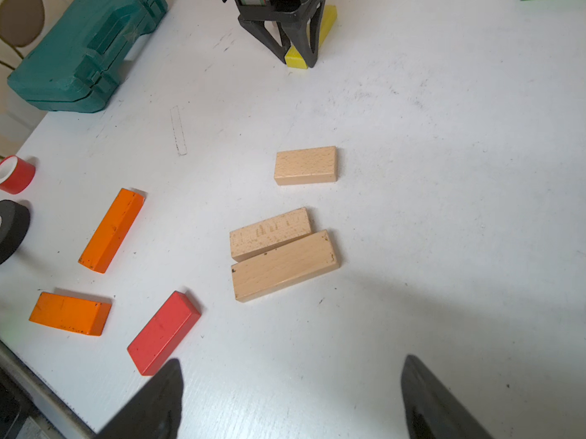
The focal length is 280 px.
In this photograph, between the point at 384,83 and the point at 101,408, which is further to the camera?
the point at 384,83

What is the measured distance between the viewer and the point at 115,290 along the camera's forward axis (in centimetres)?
28.9

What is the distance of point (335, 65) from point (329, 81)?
2.6cm

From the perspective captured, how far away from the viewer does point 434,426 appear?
7.5cm

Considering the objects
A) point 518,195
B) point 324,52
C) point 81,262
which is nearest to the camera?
point 518,195

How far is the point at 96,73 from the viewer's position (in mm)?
420

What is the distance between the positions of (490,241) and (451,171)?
62 millimetres

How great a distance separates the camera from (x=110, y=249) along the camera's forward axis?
0.304 m

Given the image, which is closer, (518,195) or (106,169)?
(518,195)

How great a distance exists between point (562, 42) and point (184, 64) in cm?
45.9

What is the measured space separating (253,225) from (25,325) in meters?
0.286

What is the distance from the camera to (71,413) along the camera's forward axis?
0.822ft

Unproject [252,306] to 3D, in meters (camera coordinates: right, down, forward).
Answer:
(-0.035, 0.070, 0.242)

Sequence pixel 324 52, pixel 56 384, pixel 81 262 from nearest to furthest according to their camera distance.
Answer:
pixel 56 384, pixel 81 262, pixel 324 52

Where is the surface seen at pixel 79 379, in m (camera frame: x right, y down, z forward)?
(-0.201, 0.141, 0.257)

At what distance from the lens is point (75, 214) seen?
0.357 metres

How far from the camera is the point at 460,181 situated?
0.787 ft

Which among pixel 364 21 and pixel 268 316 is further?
pixel 364 21

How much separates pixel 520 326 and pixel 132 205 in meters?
0.370

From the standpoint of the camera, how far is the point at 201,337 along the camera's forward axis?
243 millimetres

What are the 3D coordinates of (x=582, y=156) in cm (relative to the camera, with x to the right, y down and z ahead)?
(22.2, -4.5, 22.3)

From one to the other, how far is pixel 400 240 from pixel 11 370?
410 millimetres

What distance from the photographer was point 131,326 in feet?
0.873
